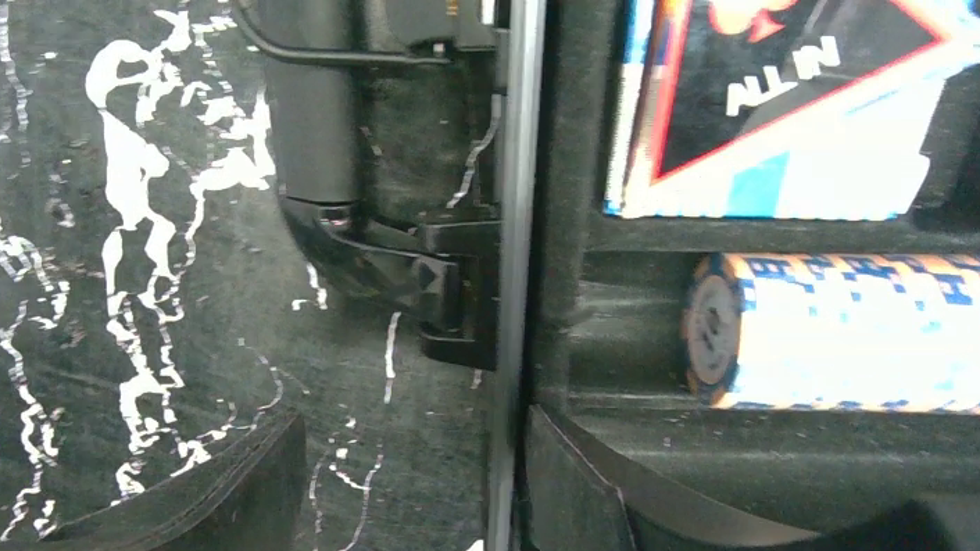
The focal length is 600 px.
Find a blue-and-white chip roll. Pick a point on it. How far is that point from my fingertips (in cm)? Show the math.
Where the fingertips would meet: pixel (416, 416), depth ≈ 14.9 cm
Blue-and-white chip roll: pixel (862, 333), depth ≈ 13.3 cm
Ahead = object depth - fingertip depth = 13.3 - 14.9 = -1.6 cm
Right of the fingertips ≈ 10.0 cm
Down from the fingertips ≈ -2.0 cm
Distance = √(ahead² + right² + down²) = √((-1.6)² + 10.0² + (-2.0)²) = 10.3 cm
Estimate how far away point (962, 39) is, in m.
0.108
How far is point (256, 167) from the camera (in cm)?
17.1
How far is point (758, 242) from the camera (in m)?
0.142
